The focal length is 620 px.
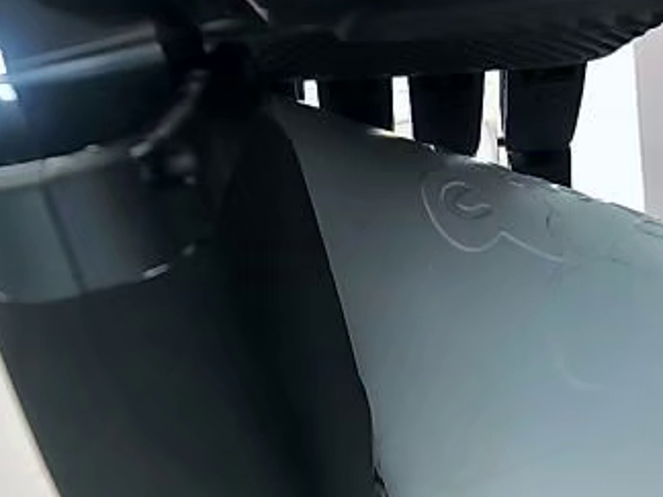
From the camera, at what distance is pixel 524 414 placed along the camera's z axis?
9.4 centimetres

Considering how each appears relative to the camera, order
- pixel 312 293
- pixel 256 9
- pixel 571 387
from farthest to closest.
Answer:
pixel 571 387
pixel 312 293
pixel 256 9

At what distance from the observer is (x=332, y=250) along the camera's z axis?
92 mm

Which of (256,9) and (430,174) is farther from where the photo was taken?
(430,174)

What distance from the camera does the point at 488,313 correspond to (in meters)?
0.094

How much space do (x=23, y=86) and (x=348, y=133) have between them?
55 millimetres

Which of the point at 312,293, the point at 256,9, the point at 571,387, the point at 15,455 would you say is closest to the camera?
the point at 256,9

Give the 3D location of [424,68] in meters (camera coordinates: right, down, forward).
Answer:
(0.013, -0.026, 0.087)

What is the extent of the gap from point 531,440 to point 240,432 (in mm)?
50

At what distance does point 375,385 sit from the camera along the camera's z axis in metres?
0.090

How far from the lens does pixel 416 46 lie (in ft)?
0.249

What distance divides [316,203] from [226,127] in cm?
3.4

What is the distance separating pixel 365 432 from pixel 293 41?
0.170 ft

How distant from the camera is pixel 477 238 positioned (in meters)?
0.098

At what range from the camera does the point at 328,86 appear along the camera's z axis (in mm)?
116

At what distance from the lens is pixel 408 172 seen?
0.333 feet

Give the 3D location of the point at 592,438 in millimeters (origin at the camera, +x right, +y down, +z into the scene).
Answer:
(41, 30, 96)

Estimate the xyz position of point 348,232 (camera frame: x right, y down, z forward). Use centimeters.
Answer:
(0.3, -0.3, 9.3)

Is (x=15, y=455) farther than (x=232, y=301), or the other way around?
(x=15, y=455)

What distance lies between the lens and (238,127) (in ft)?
0.205

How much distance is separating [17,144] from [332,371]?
0.140ft
